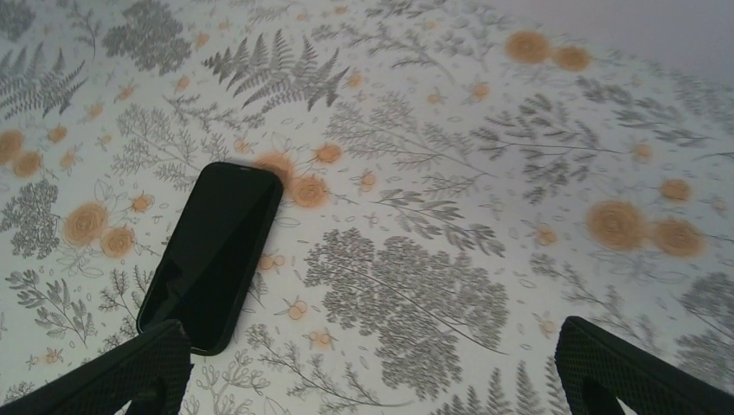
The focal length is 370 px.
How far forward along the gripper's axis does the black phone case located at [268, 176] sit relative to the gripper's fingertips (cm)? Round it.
The axial distance from the jaws to the black phone case located at [268, 176] is 22 centimetres.

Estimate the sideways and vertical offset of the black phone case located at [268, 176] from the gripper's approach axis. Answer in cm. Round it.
The sideways and vertical offset from the gripper's axis to the black phone case located at [268, 176] is 9 centimetres to the left and 4 centimetres down.

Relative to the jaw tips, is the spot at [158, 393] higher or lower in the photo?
In the photo, the spot at [158, 393] appears lower than the jaw tips.

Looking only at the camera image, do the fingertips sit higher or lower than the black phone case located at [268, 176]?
The fingertips are lower in the camera image.

